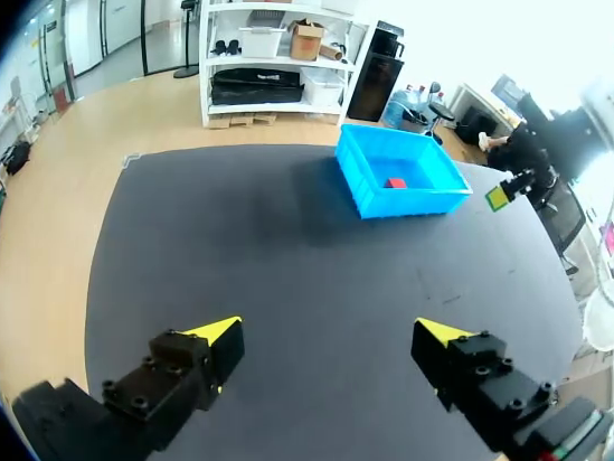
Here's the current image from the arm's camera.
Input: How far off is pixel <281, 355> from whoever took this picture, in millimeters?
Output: The depth is 238 mm.
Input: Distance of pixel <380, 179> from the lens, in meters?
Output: 0.422 m, roughly.
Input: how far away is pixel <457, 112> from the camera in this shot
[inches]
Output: Roughly 83.9 in from the viewpoint.
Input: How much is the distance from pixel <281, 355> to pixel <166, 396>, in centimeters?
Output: Approximately 21.5 cm.
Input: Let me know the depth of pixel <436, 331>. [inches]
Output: Somewhere near 3.3 in.
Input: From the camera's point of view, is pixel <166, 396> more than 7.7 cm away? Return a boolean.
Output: False
